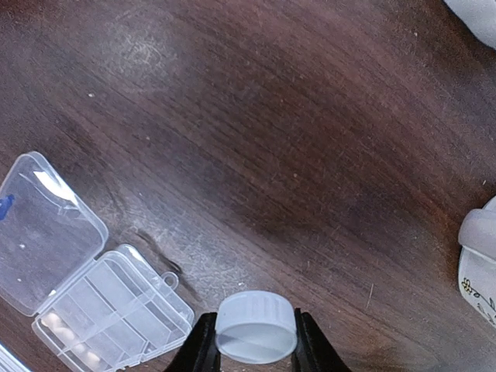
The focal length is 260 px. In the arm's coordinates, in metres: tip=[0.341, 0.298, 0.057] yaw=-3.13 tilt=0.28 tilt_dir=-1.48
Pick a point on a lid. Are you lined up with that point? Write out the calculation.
Lid: at (256, 325)
Going straight down, the gripper lands at: (255, 324)
Offset right in the picture ≈ 0.000 m
Offset up in the picture ≈ 0.014 m
Picture right, in the arm's axes = (cos(yaw), sin(yaw)) = (cos(-3.13), sin(-3.13)) = (-1.000, -0.012)
Picture up, in the arm's axes = (-sin(yaw), cos(yaw)) = (0.012, -1.000)
Move = offset right * picture right + offset up * picture up = 0.000 * (-1.000, -0.012) + 0.014 * (0.012, -1.000) = (0.000, -0.014) m
Target = tip + move = (0.341, 0.298) + (0.000, -0.014) = (0.341, 0.284) m
Distance to move = sqrt(0.000^2 + (-0.014)^2) = 0.014 m
Lined up (within 0.02 m)? 0.014 < 0.02, so yes
